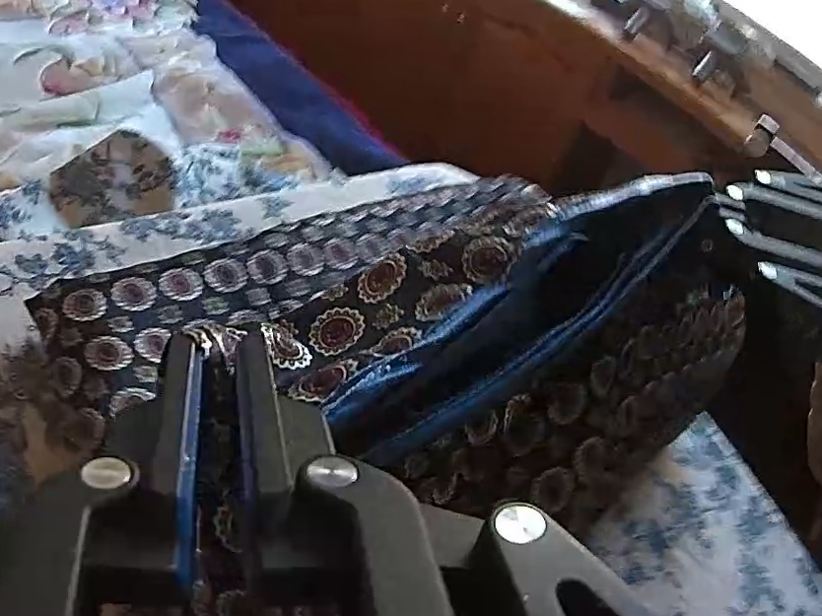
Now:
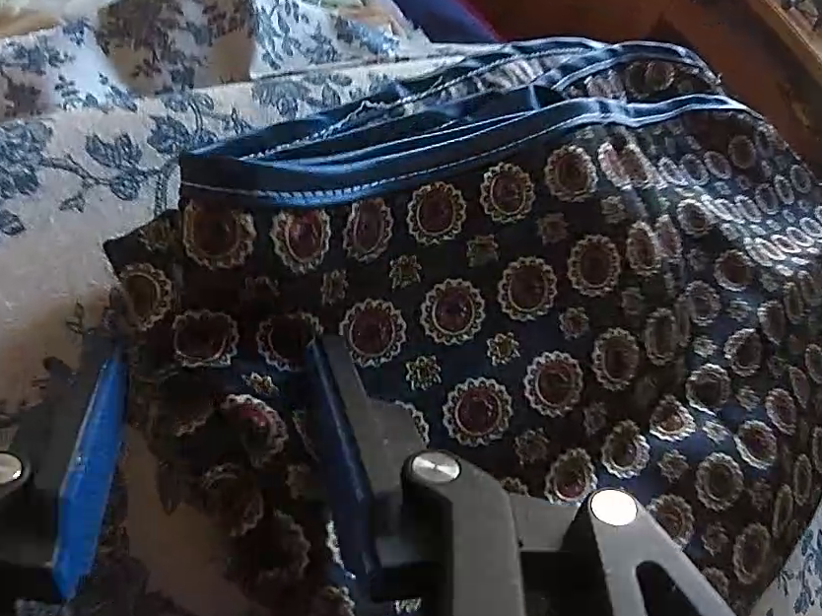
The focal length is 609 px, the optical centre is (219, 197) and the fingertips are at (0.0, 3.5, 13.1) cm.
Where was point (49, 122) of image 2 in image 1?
out of view
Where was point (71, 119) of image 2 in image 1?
[14, 245]
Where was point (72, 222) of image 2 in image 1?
[6, 301]
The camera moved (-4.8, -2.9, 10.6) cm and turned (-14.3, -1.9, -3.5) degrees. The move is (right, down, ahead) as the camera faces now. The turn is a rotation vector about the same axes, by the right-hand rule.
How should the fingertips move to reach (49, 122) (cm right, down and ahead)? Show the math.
Same point in image 1: out of view, so can't triangulate
Depth ~ 16.2 cm
Right of the camera ~ -4.7 cm
Down from the camera ~ -2.1 cm
Offset = (right, down, depth) - fingertips = (-4.7, -2.1, 16.2) - (0.0, 3.5, 13.1) = (-4.7, -5.6, 3.1) cm
Between the fingers? no
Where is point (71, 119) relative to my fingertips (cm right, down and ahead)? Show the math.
Same point in image 1: (14, 245)
Lens distortion: too large to triangulate
Depth ~ 16.4 cm
Right of the camera ~ -4.1 cm
Down from the camera ~ -2.2 cm
Offset = (right, down, depth) - fingertips = (-4.1, -2.2, 16.4) - (0.0, 3.5, 13.1) = (-4.1, -5.7, 3.3) cm
Between the fingers? no
